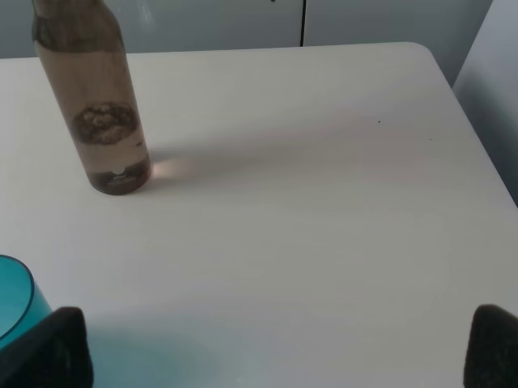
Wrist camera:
Could you tell me the side and height adjustment to line the gripper up with the bottle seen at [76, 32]? Use a full sentence. To point right at the bottle, I need to shift 4.8 inches left and 1.7 inches up.
Estimate how far from the lens the bottle is. Use a full sentence. The camera sees the bottle at a depth of 13.6 inches.
